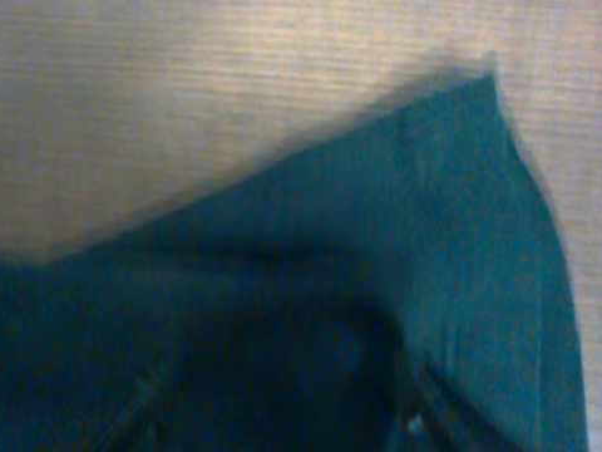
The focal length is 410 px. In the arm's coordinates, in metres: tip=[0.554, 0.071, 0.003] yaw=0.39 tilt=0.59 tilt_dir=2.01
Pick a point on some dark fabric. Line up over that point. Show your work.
Dark fabric: pixel (396, 219)
Going straight down, the gripper lands at: (270, 365)
Gap right in the image ≈ 0.032 m
Gap up in the image ≈ 0.038 m
Image right, in the arm's axes = (cos(yaw), sin(yaw)) = (cos(0.39), sin(0.39)) = (0.925, 0.380)
Image up, in the arm's axes = (-sin(yaw), cos(yaw)) = (-0.380, 0.925)
Move = gap right × image right + gap up × image up = 0.032 × (0.925, 0.380) + 0.038 × (-0.380, 0.925) = (0.015, 0.047) m
Goal = tip + move = (0.554, 0.071) + (0.015, 0.047) = (0.569, 0.118) m
Length of the move = √(0.015² + 0.047²) = 0.049 m
Lined up before moving (within 0.02 m)? 0.049 ≥ 0.02, so no
